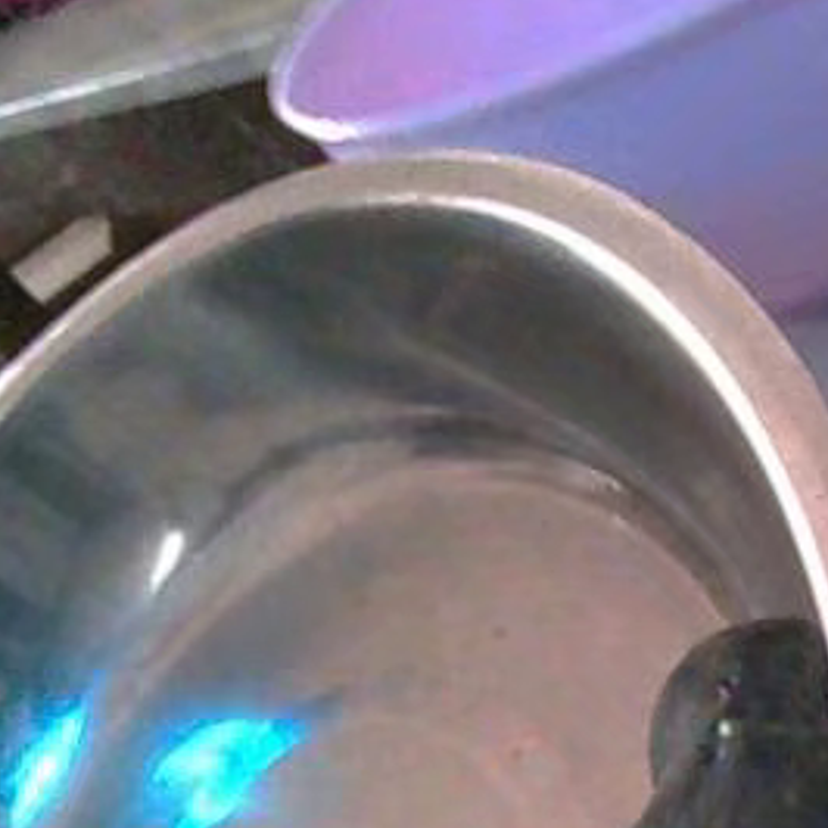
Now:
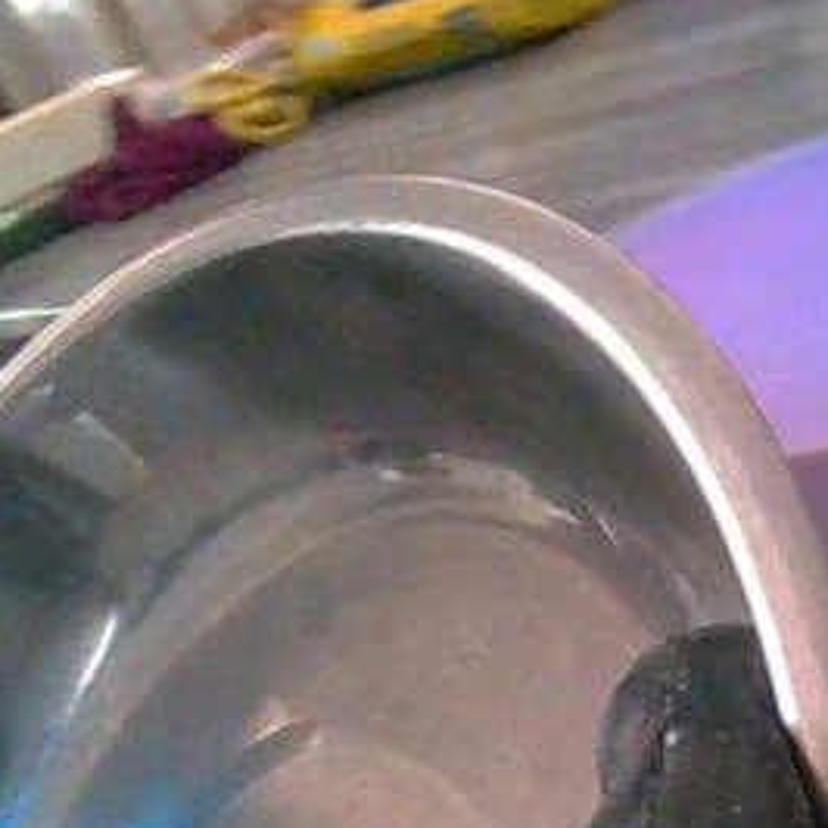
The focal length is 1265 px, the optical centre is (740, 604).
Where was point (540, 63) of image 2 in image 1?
out of view
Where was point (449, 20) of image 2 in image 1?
out of view
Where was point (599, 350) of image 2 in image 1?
on the gripper
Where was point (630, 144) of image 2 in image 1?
out of view
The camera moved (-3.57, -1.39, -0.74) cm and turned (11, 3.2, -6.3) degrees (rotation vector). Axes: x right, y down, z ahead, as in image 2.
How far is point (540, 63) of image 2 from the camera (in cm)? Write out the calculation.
In image 1: out of view, so can't triangulate
Depth by eye: about 82.6 cm
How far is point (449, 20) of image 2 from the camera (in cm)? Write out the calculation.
In image 1: out of view, so can't triangulate
Depth by eye: about 88.6 cm
